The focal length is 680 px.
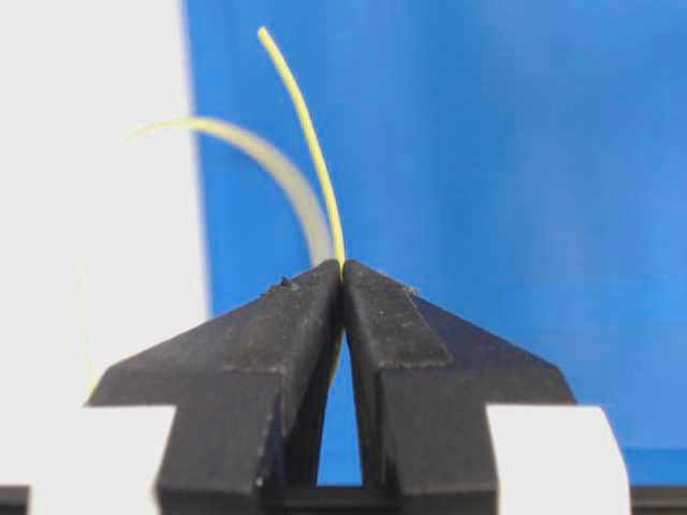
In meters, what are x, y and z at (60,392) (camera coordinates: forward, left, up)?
(0.244, 0.097, -0.050)

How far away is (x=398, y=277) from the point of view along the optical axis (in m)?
0.258

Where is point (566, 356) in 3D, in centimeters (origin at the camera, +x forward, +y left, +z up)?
(26.5, -9.1, -4.0)

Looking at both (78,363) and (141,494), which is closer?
(141,494)

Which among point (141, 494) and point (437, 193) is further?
point (437, 193)

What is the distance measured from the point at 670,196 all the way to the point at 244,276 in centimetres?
17.0

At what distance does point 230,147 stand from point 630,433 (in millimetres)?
191

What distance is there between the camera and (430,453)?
0.215ft

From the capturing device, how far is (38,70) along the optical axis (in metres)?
0.243

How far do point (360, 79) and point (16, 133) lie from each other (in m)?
0.126

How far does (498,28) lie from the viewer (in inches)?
10.33

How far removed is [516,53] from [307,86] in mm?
82

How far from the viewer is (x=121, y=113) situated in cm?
24.6

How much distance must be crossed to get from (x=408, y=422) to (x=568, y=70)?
0.231 meters

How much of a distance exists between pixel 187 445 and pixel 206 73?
8.13 inches

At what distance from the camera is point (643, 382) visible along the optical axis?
0.269 m

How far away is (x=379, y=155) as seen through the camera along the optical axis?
0.843 ft

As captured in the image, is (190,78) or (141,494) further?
(190,78)

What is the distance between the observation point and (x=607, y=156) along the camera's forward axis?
26.7 cm

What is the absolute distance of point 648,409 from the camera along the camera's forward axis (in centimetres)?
26.9

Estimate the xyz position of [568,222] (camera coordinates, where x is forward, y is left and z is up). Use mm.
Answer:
(265, -92, 12)
